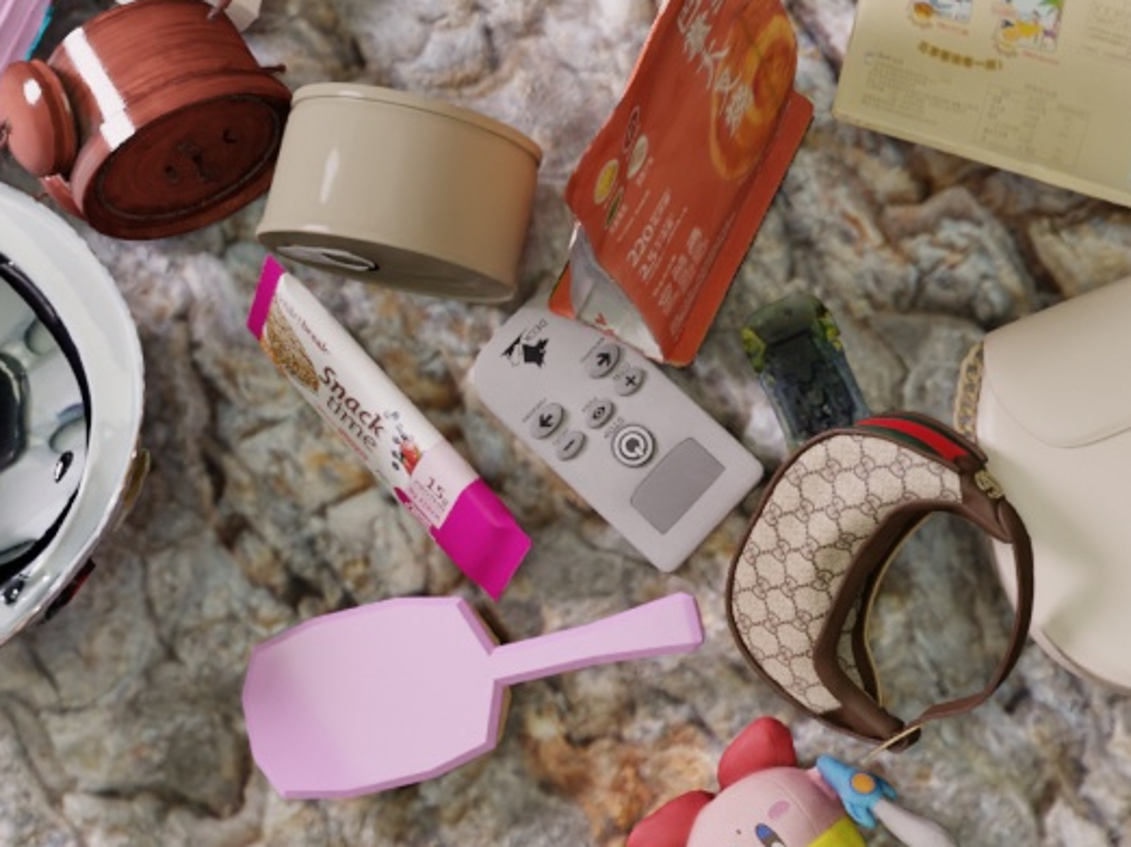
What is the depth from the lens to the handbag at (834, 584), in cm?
94.3
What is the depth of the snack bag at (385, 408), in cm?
99.5
